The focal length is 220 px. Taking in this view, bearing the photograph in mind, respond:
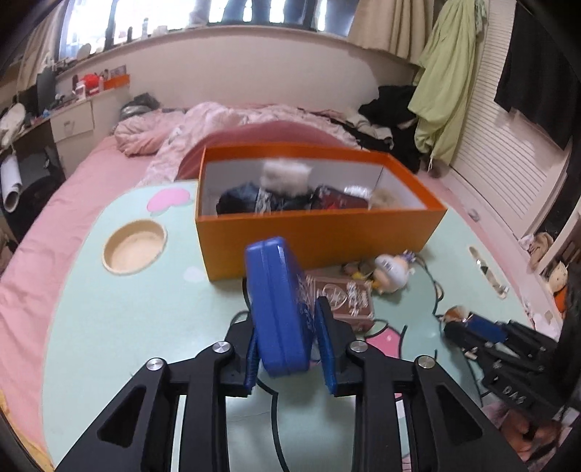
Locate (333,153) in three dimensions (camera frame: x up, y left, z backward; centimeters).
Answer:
(11.5, -5.3, -25.5)

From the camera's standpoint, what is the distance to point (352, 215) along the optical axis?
15.8cm

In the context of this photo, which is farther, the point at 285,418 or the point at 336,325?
the point at 285,418

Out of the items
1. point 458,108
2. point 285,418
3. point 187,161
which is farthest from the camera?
point 458,108

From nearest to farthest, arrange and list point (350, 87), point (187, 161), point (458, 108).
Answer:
point (187, 161) → point (458, 108) → point (350, 87)

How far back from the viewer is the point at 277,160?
0.792ft

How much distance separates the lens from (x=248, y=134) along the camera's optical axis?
31.9cm

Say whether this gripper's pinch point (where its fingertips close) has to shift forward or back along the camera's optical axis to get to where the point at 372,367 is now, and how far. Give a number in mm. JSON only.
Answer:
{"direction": "back", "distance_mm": 67}

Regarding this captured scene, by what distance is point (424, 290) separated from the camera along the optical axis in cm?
20.1

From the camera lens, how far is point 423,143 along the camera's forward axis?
0.91m

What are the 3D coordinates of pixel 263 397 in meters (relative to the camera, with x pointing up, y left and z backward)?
(-0.097, 0.018, -0.120)

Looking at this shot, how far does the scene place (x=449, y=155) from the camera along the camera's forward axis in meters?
0.85

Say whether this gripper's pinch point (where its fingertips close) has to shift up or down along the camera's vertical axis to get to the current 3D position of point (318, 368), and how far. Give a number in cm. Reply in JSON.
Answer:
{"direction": "down", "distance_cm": 5.0}

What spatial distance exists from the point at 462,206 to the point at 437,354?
39.67 inches

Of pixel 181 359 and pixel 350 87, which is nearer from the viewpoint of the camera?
pixel 181 359

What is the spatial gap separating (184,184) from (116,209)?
102mm

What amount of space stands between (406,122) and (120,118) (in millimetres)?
1645

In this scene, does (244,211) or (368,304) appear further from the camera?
(244,211)

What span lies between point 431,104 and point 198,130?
1.02 meters

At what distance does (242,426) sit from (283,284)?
0.339 feet

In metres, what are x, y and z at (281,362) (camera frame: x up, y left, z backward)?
(-0.041, 0.003, -0.072)

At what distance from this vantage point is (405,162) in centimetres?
96.5

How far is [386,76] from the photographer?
1032 mm

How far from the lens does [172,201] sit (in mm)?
246

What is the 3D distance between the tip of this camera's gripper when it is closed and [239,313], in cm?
5.2

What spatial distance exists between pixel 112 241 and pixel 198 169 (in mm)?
159

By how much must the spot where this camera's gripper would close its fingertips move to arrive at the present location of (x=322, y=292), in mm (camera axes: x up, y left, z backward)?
(2, -24, -32)
